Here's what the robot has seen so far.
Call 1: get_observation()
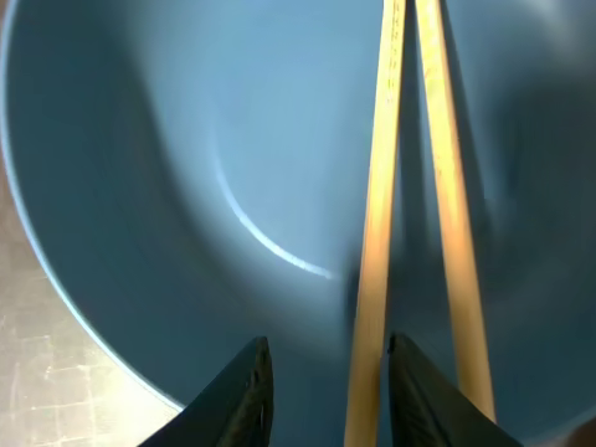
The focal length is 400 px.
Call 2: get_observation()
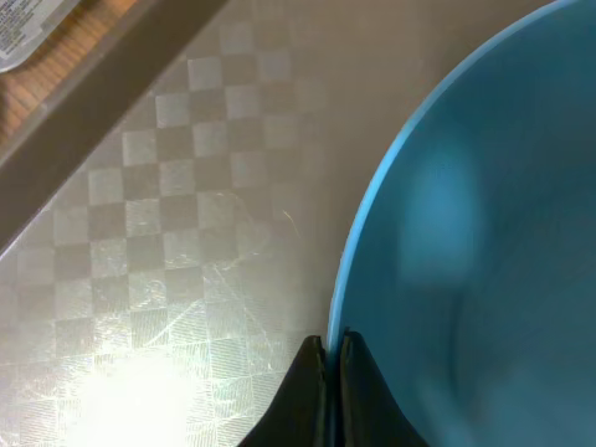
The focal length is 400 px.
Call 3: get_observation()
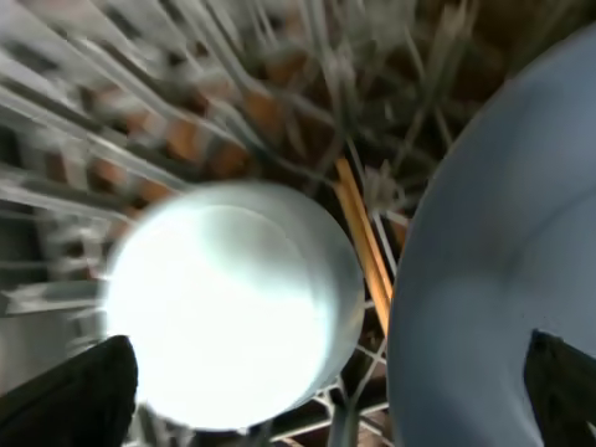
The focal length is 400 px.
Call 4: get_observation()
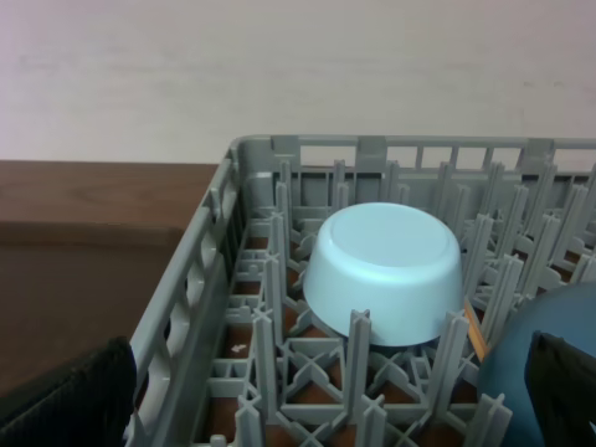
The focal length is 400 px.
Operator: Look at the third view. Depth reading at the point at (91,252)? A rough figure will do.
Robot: 26 centimeters
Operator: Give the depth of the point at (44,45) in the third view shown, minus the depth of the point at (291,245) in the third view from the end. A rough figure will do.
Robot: 11 centimeters
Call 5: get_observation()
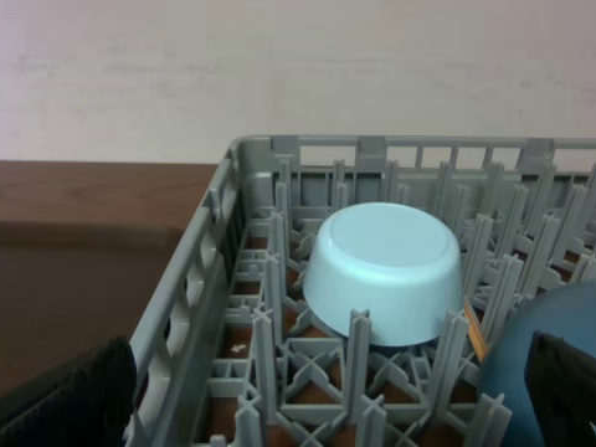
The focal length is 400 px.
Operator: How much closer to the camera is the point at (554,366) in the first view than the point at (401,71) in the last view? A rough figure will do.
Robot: 43 centimeters
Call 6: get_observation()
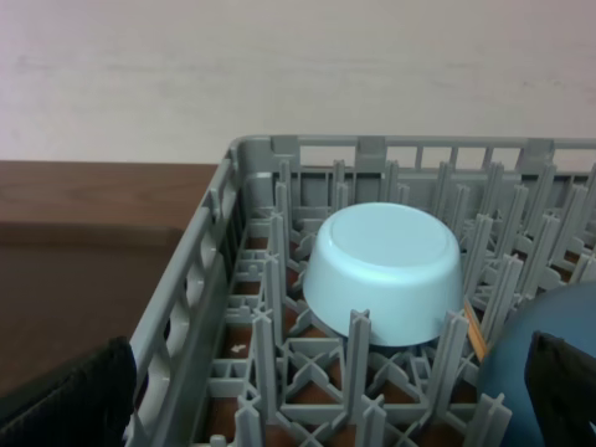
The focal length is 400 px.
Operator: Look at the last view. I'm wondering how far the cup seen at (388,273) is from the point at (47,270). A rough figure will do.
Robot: 34 centimeters
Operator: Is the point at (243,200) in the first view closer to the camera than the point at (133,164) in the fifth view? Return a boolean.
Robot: true
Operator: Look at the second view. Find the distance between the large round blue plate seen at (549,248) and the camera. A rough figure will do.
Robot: 13 centimeters
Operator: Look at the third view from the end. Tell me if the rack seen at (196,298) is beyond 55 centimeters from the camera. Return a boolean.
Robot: false
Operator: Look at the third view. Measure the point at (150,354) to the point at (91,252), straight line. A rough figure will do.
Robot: 13 centimeters
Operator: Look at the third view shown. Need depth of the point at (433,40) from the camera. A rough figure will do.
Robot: 24 centimeters
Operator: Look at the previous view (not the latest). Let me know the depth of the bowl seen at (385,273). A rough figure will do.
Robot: 24 centimeters
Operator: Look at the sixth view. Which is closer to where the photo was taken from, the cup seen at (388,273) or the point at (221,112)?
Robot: the cup seen at (388,273)
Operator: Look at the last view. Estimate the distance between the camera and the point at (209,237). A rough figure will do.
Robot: 31 centimeters
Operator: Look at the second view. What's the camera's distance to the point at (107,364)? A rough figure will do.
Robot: 14 centimeters
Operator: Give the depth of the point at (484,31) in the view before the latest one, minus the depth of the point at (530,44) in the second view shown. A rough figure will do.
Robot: 40 centimeters
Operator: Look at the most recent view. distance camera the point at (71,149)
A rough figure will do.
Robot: 63 centimeters
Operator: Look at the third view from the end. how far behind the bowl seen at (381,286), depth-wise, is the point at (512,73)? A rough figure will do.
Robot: 29 centimeters
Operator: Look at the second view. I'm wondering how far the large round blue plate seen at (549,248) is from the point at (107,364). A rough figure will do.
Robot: 15 centimeters
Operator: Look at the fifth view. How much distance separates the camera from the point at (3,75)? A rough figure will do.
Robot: 58 centimeters
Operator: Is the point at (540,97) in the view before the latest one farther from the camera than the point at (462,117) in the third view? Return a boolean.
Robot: true
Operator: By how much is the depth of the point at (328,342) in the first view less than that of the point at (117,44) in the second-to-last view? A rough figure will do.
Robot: 41 centimeters
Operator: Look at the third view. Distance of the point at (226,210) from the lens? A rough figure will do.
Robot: 16 centimeters
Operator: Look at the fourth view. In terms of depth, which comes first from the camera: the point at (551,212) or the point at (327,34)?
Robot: the point at (551,212)
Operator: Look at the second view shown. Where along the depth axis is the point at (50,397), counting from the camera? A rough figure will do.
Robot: 13 centimeters
